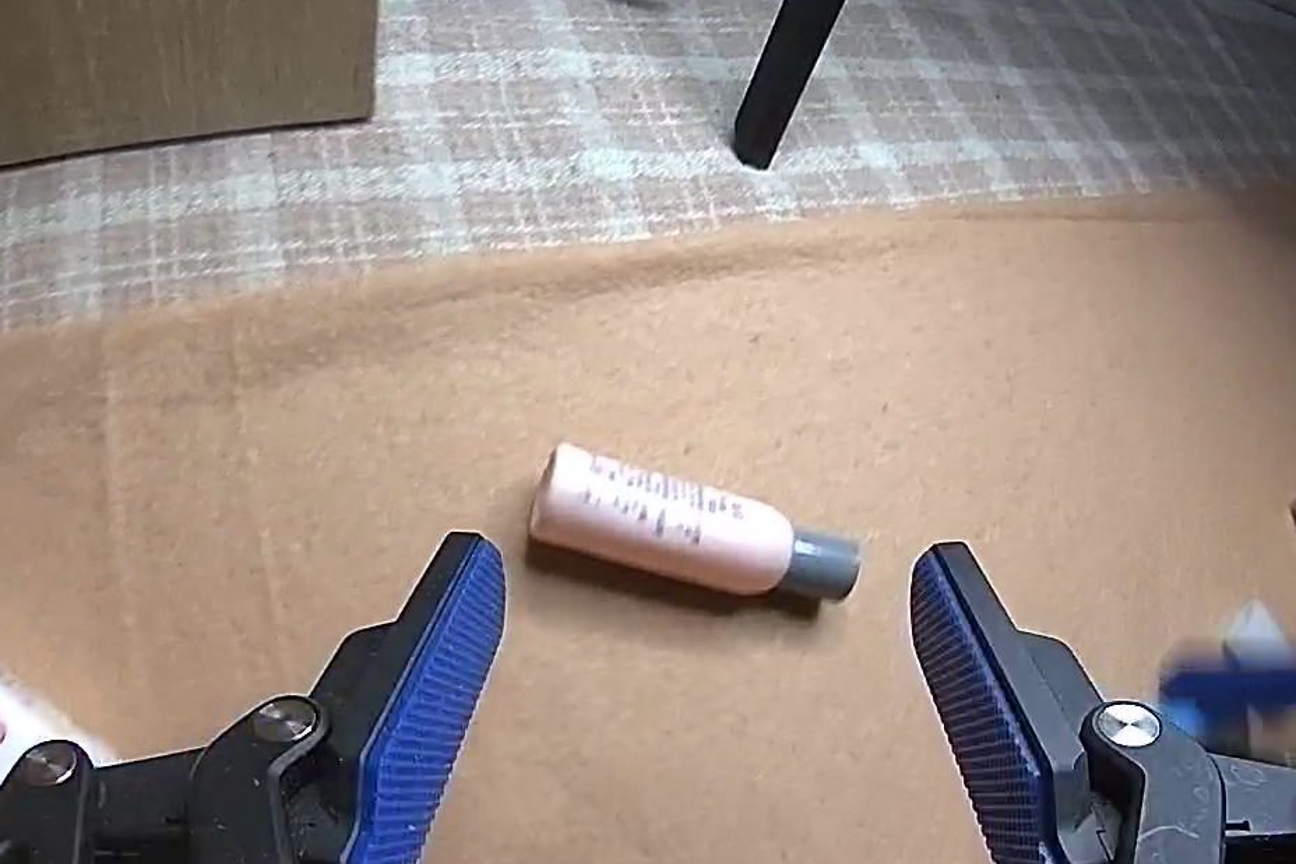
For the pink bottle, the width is 2.3 centimeters.
